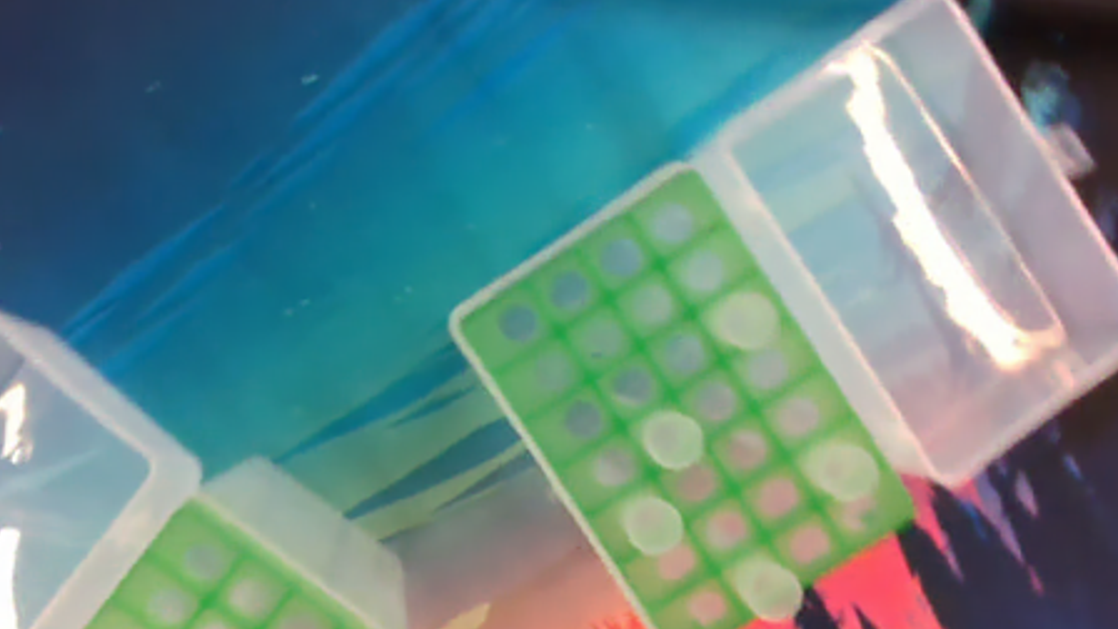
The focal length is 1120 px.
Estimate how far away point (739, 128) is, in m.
0.46
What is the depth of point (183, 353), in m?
0.46
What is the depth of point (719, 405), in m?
0.33
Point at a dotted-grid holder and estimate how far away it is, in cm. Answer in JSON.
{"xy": [640, 353], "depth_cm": 33.1}
